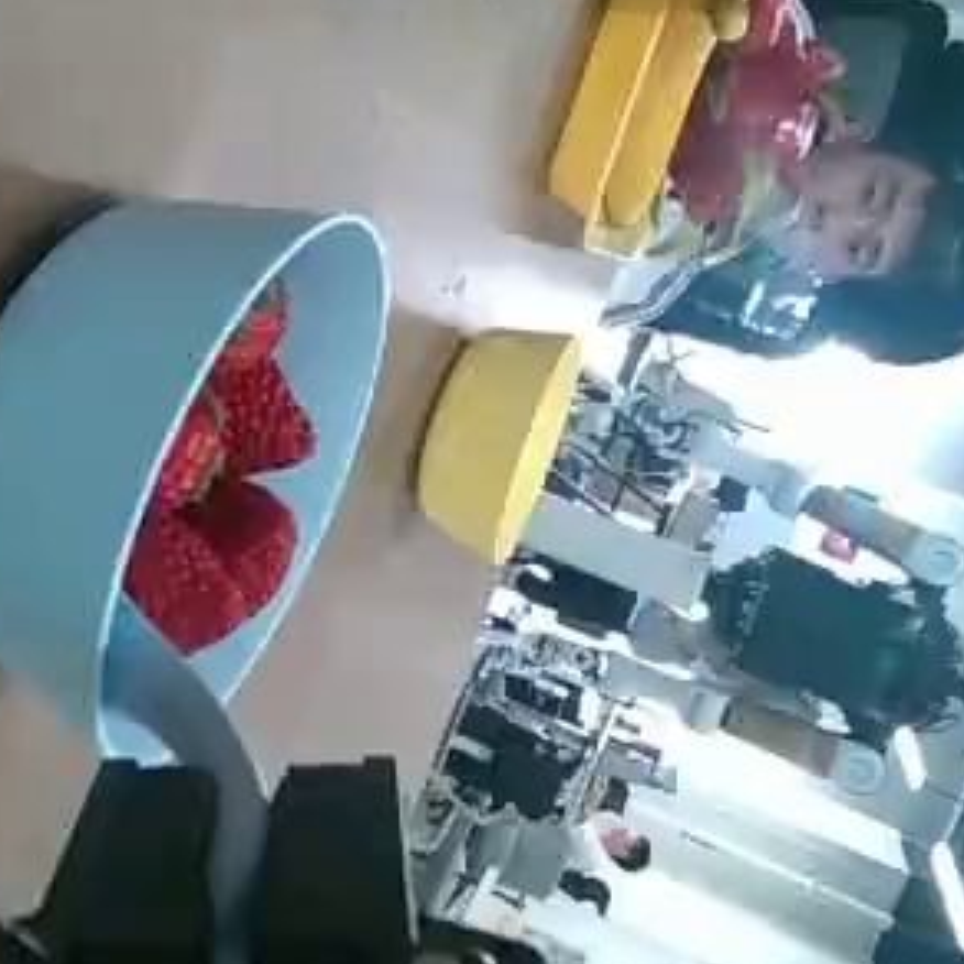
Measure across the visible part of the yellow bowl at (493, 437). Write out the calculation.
Real span ≈ 10.2 cm
Opposite edges: (456, 538), (530, 334)
Span in the image = √((530 − 456)² + (538 − 334)²) = 217 px
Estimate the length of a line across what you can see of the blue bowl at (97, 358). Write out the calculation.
Real span ≈ 9.4 cm
Opposite edges: (39, 689), (258, 208)
Span in the image = √((258 − 39)² + (689 − 208)²) = 529 px
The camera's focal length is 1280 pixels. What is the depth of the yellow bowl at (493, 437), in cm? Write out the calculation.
Depth = focal length × real span ÷ span in the image = 1280 × 10.2 ÷ 217 = 60.2 cm
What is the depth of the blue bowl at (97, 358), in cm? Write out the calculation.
Depth = focal length × real span ÷ span in the image = 1280 × 9.4 ÷ 529 = 22.7 cm
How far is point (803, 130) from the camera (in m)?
0.730
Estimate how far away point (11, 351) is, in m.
0.220
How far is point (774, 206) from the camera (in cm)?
72.7
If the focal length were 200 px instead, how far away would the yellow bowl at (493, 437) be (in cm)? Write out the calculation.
Depth = focal length × real span ÷ span in the image = 200 × 10.2 ÷ 217 = 9.4 cm
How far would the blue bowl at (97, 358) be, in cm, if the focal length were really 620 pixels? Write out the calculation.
Depth = focal length × real span ÷ span in the image = 620 × 9.4 ÷ 529 = 11.0 cm
